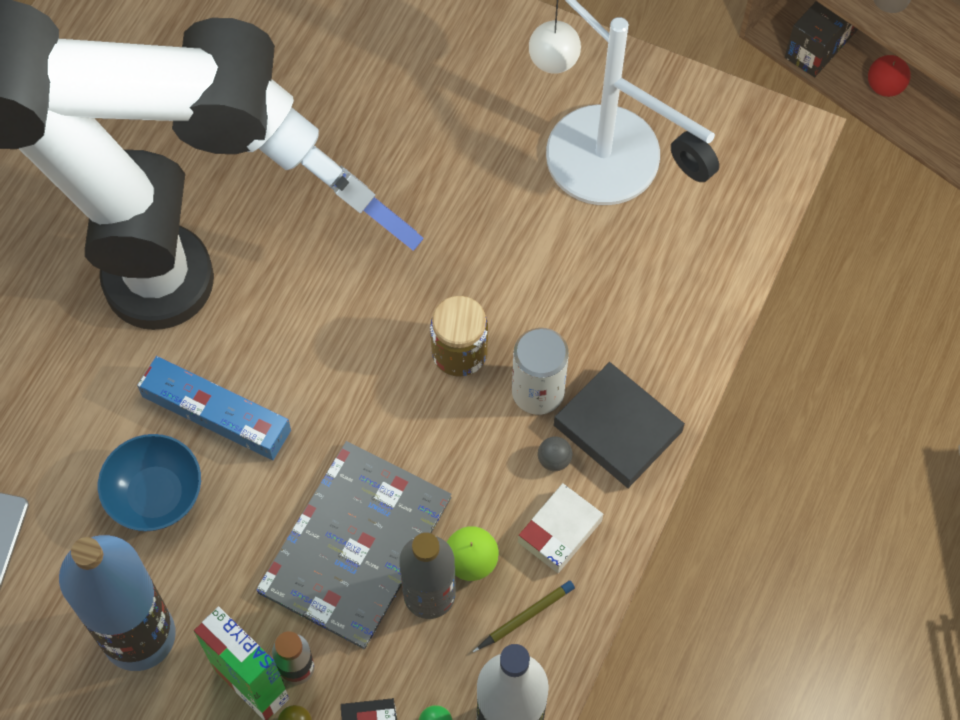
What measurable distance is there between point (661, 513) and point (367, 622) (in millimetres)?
382

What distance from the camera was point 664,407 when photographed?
2176 mm

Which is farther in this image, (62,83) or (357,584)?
(357,584)

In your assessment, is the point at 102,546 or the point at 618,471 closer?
the point at 102,546

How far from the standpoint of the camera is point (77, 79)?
1.869m

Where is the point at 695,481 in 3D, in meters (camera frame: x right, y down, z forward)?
(0.348, 0.196, 2.841)

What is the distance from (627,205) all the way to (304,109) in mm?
458

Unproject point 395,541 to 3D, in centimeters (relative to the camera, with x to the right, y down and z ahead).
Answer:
(-10.2, 21.8, 212.0)

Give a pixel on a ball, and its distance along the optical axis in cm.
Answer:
(554, 453), 213.7 cm

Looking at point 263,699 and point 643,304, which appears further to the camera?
point 643,304

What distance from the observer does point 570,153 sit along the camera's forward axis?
2.346 m

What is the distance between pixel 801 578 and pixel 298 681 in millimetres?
1022

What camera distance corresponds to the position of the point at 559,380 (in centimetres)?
212.6

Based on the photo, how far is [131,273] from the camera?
6.997ft

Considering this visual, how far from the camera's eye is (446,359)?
2181 millimetres

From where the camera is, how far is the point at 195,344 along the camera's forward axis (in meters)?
2.243

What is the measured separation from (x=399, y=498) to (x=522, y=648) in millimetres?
416

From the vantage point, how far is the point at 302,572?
6.901ft
